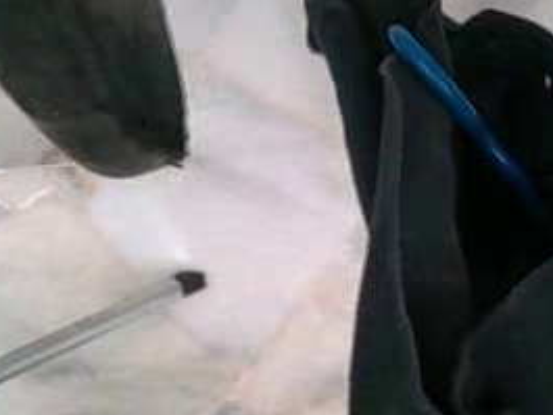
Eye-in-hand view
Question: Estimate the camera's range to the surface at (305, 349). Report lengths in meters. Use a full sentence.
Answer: Seen from the camera, the surface at (305, 349) lies at a depth of 1.022 m.

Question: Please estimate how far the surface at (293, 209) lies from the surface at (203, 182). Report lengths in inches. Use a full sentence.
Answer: The distance separating the surface at (293, 209) and the surface at (203, 182) is roughly 4.1 in.

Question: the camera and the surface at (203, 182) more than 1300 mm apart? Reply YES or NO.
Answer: NO

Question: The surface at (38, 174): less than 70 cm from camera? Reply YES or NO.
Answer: NO

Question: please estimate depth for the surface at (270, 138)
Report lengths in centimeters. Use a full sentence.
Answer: The surface at (270, 138) has a depth from the camera of 89.5 cm.

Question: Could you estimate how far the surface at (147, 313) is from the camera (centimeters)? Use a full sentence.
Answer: The z-distance from the camera to the surface at (147, 313) is 94.9 cm.

